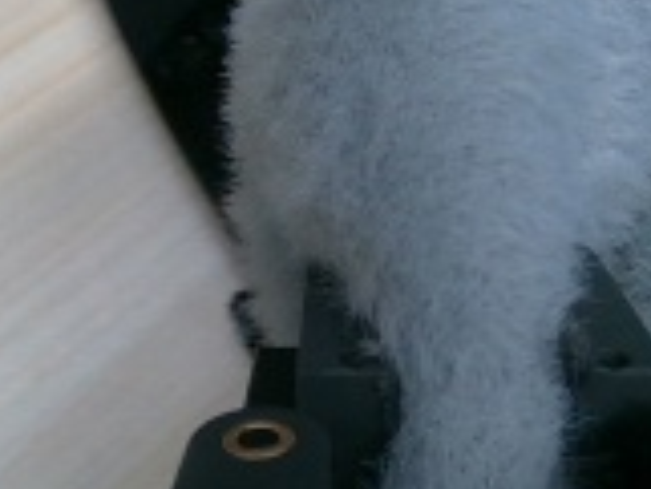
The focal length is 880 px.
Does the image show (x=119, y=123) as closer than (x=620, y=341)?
No

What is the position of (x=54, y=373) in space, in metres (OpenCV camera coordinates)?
(-0.058, 0.028, 0.190)

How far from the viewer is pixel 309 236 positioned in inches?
3.77

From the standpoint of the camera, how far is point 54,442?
185 millimetres

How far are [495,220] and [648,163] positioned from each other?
0.034 m

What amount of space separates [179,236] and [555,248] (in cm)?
12.9

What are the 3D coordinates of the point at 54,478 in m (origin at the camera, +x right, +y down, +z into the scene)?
(-0.055, 0.048, 0.182)

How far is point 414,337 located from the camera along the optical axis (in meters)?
0.085

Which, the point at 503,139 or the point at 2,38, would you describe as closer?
the point at 503,139

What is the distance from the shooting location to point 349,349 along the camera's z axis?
0.087m

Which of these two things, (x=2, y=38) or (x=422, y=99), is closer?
(x=422, y=99)

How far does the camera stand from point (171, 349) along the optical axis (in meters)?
0.195

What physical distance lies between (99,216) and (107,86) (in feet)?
0.115

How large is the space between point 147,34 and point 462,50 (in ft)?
0.461

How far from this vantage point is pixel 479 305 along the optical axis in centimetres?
8.4

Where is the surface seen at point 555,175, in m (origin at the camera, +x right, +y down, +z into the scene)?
(0.024, -0.007, 0.090)

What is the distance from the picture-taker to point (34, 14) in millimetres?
224

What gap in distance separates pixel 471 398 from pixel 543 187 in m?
0.023

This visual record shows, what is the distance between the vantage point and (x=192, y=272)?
7.94 inches

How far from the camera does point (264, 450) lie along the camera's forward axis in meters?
0.073

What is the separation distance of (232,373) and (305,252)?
10.2 cm
